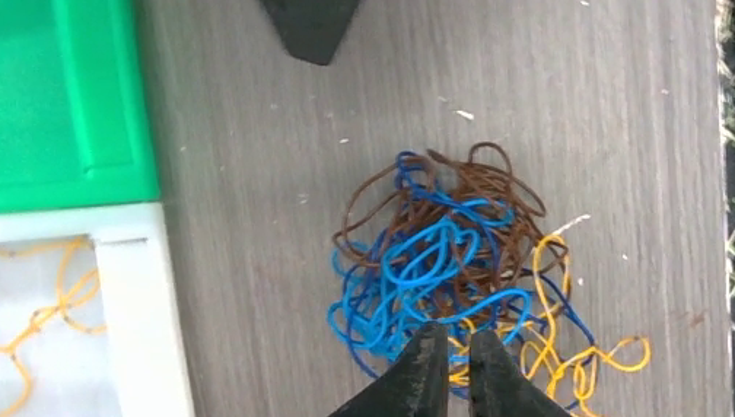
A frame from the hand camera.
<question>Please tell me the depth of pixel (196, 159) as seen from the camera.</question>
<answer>Pixel (196, 159) sits about 32.0 centimetres away.</answer>
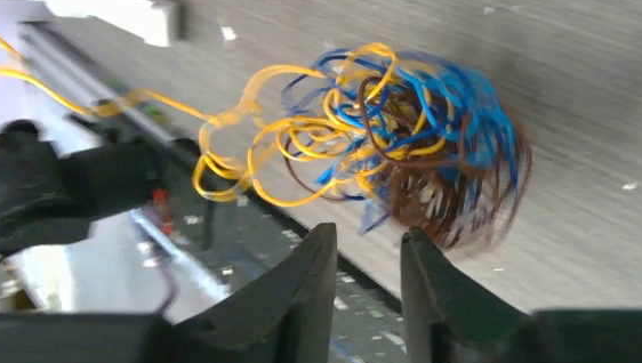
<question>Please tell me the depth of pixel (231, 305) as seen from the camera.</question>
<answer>Pixel (231, 305) sits about 8.8 centimetres away.</answer>
